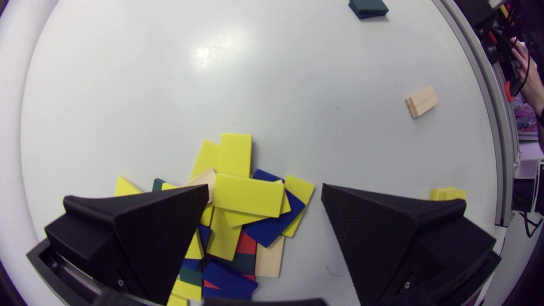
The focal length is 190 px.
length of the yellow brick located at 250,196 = 4.2cm.
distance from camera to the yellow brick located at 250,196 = 11.5cm.
